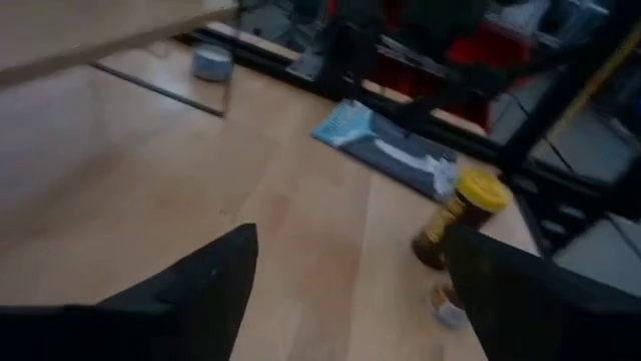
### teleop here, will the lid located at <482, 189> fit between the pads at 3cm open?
no

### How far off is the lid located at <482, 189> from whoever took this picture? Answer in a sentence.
The camera sees the lid located at <482, 189> at a depth of 29.1cm.

